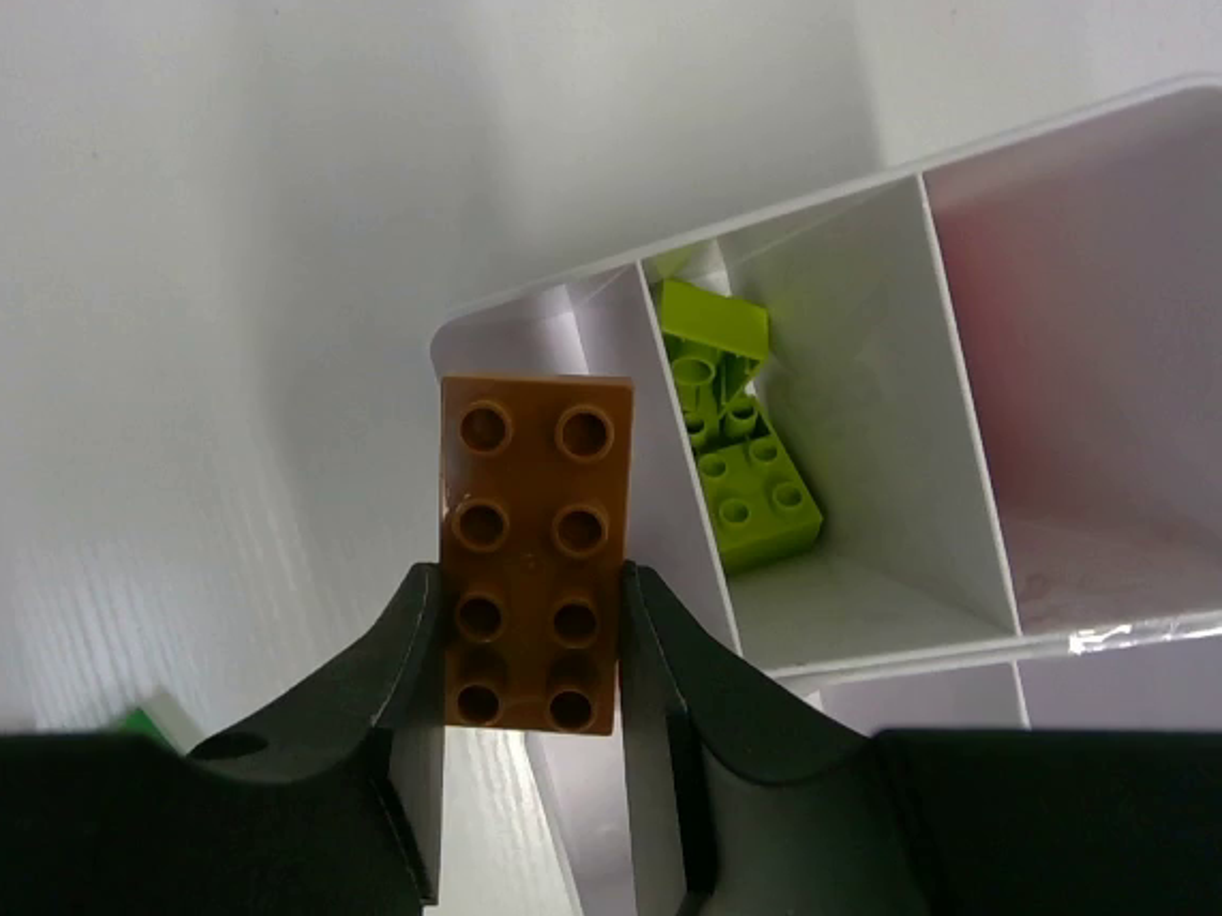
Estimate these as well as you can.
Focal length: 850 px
- From this photo, how wide is the orange-brown eight-stud plastic brick? A rough figure will do.
- 29 millimetres
- Pick the nearer of the orange-brown eight-stud plastic brick and the white six-compartment plastic container.
- the orange-brown eight-stud plastic brick
- How long is the orange-brown eight-stud plastic brick, measured along its longest visible side? A rough figure will do.
- 56 millimetres
